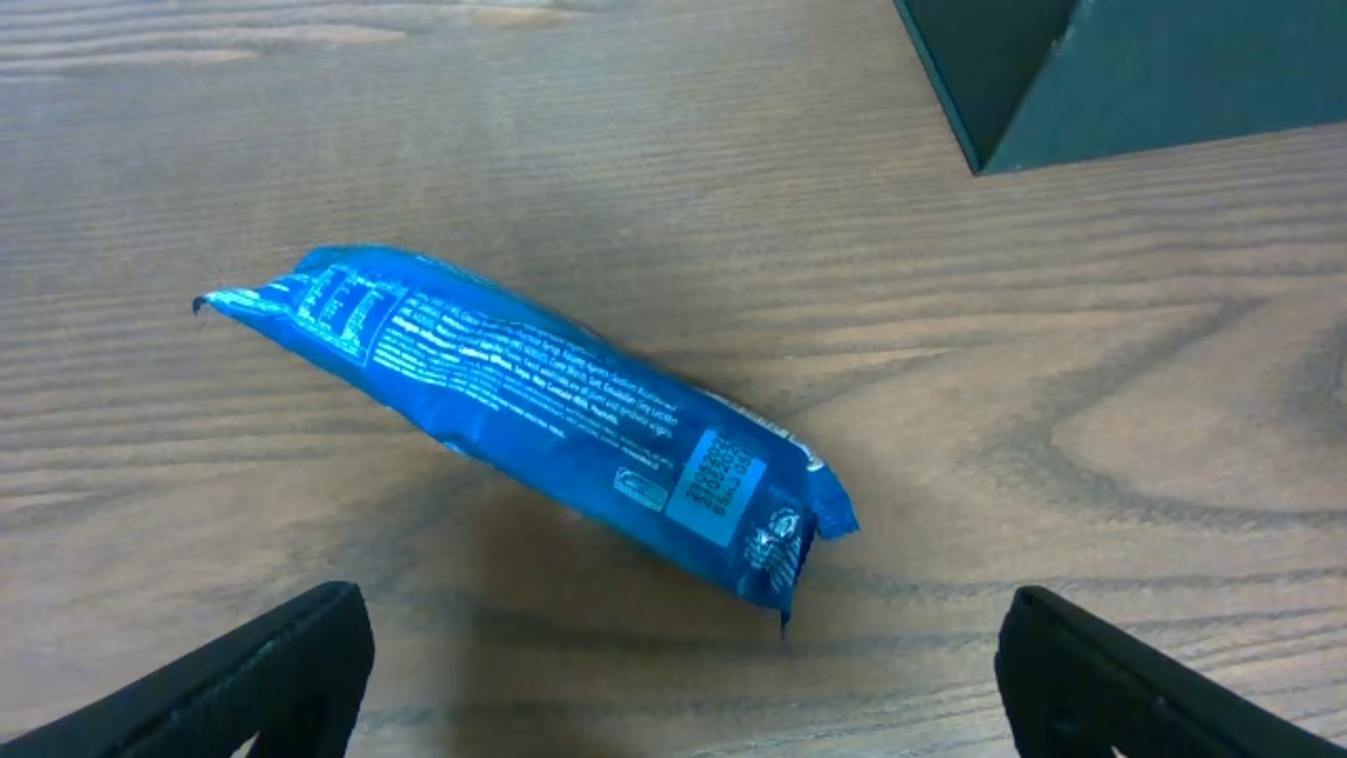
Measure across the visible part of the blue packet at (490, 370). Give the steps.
Real span ≈ 15.7 cm
Edges: (296, 265), (810, 545)
Span in the image = √((810 - 296)² + (545 - 265)²) = 585 px
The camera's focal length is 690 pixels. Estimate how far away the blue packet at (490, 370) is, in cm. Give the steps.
Depth = focal length · real span / span in the image = 690 · 15.7 / 585 = 18.5 cm
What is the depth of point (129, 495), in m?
0.20
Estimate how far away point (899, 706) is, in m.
0.18
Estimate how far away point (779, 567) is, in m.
0.16
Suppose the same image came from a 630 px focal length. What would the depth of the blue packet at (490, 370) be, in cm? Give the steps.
Depth = focal length · real span / span in the image = 630 · 15.7 / 585 = 16.9 cm
